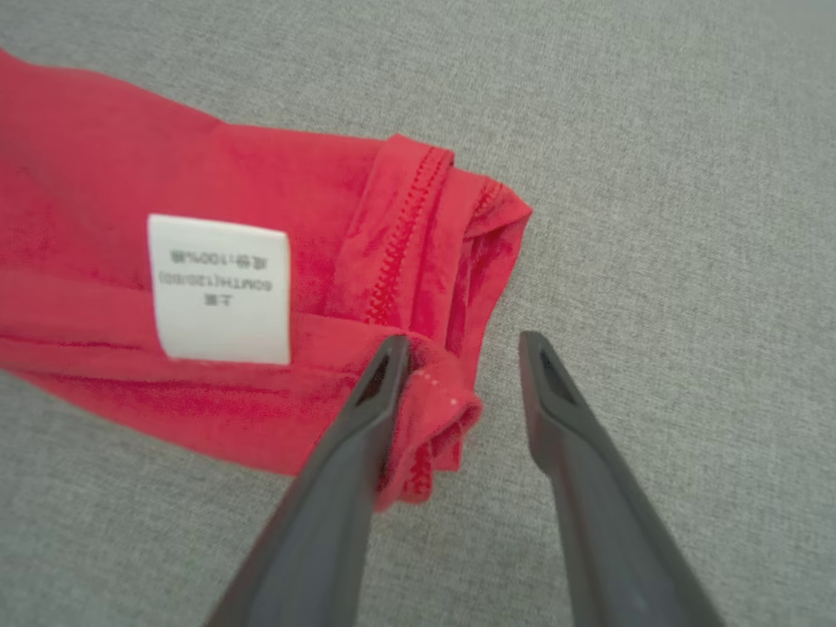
the white care label at (220, 289) measured width (centimetres)	2.7
range to the white care label at (220, 289) (centimetres)	9.2
